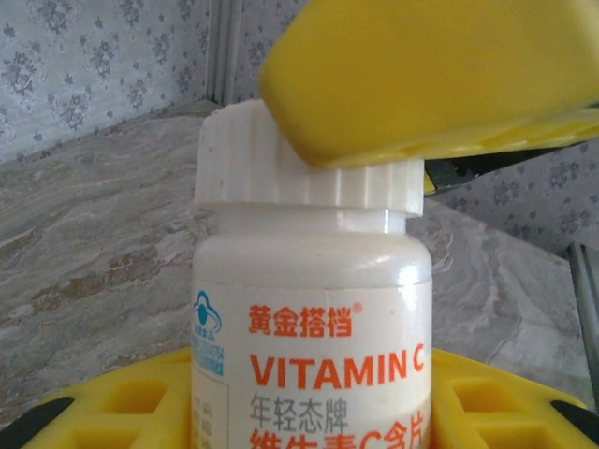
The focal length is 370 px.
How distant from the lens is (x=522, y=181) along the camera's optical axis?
61.2 cm

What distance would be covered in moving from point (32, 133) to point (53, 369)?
342 millimetres

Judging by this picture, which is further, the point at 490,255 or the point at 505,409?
the point at 490,255

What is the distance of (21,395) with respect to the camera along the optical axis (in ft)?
0.88

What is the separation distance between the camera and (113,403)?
67mm

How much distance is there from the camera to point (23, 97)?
448 millimetres

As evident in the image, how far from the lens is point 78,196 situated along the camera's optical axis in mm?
437

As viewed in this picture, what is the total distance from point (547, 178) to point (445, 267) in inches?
10.58

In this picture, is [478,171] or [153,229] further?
[153,229]

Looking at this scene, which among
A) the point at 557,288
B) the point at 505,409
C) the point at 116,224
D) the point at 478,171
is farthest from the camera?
the point at 557,288

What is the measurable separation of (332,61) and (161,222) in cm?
43.0

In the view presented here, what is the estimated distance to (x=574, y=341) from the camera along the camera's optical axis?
436 millimetres

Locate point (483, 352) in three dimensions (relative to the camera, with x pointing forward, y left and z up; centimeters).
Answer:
(39.4, -19.4, -13.8)

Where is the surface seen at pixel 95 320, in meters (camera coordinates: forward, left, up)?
(0.324, 0.185, -0.085)

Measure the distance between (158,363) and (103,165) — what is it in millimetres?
495

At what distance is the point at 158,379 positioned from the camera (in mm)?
71

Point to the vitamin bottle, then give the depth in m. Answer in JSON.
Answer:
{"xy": [314, 310], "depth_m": 0.052}

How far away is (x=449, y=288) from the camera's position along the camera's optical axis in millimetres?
460
